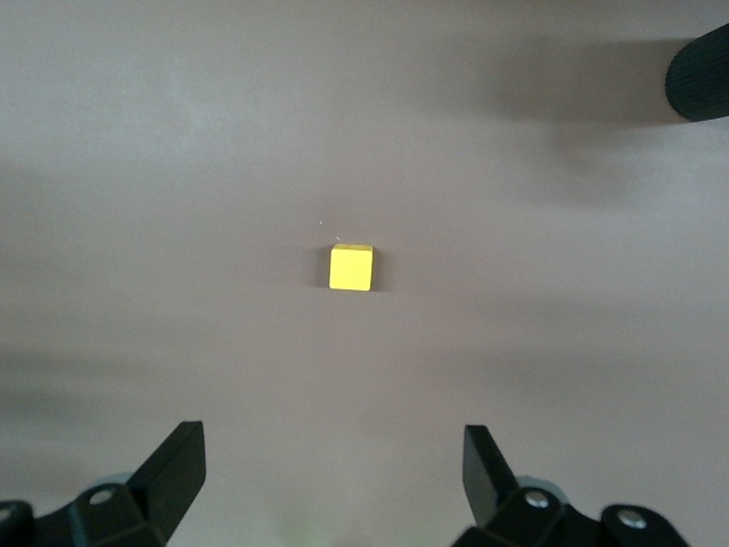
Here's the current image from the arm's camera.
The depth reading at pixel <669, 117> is 54 centimeters.
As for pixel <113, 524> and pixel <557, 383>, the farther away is pixel <557, 383>.
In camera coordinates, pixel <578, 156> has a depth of 55 centimeters.
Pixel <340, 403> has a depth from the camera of 63 centimeters.
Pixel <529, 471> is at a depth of 64 centimeters.
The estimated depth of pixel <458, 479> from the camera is 65 centimeters.
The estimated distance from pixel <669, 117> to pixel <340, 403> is 56 centimeters.
